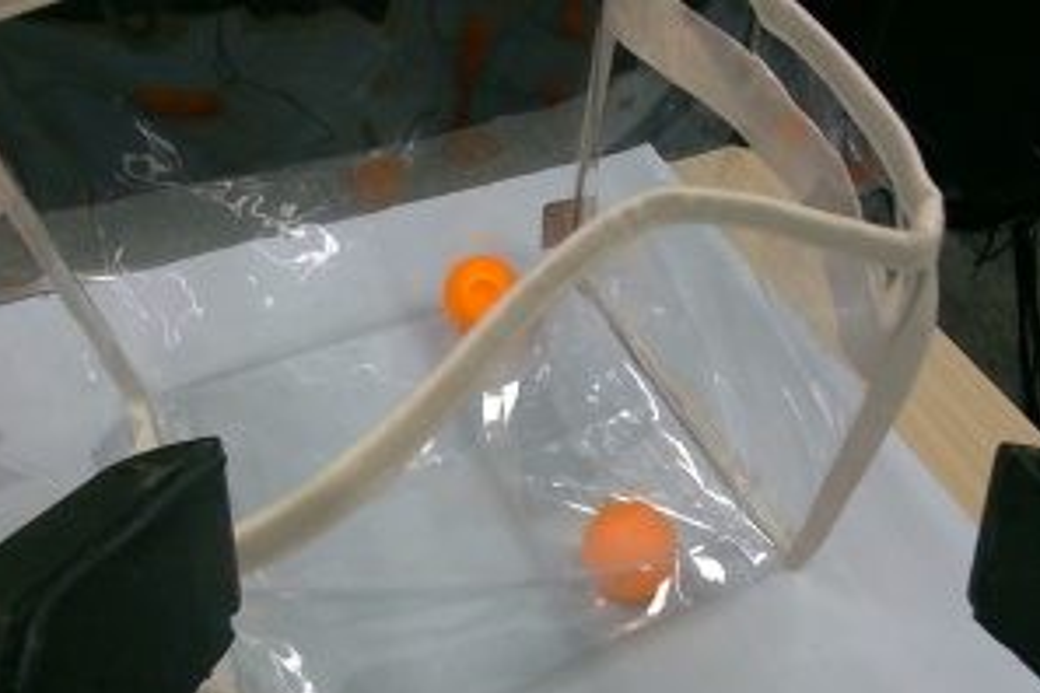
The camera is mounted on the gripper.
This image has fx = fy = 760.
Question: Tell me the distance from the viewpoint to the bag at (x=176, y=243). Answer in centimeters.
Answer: 37.8 cm.

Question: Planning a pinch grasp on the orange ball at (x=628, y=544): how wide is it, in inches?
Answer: 1.5 in.

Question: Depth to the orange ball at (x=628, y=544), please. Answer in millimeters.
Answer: 308 mm.

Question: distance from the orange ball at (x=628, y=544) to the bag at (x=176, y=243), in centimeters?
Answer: 26.6 cm.

